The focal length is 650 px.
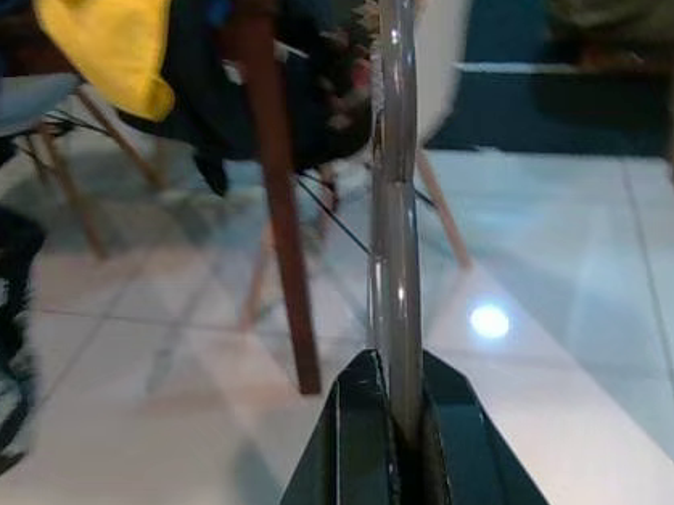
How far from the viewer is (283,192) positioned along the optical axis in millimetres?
937

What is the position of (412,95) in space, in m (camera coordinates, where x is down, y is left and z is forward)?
(-0.024, -0.011, 0.105)

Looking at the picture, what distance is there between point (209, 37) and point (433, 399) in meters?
0.771

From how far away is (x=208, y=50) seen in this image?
2.585ft

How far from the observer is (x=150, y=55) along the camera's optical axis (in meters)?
0.749

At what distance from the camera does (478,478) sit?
71mm

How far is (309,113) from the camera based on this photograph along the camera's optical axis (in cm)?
95.6

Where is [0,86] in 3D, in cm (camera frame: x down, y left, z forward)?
(-20.8, 42.5, 84.5)

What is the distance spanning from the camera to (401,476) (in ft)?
0.258

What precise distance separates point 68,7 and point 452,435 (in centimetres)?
79.5

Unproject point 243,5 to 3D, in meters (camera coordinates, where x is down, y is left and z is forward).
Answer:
(-0.285, 0.110, 0.785)

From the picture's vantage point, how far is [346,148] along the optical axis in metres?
0.940

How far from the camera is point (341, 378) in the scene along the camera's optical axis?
8.9 cm

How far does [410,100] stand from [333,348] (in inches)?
47.30

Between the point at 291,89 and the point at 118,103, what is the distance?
252mm

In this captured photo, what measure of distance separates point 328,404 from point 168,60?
74.6 cm

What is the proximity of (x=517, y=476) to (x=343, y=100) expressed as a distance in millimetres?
925

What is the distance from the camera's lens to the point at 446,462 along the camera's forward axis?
73mm
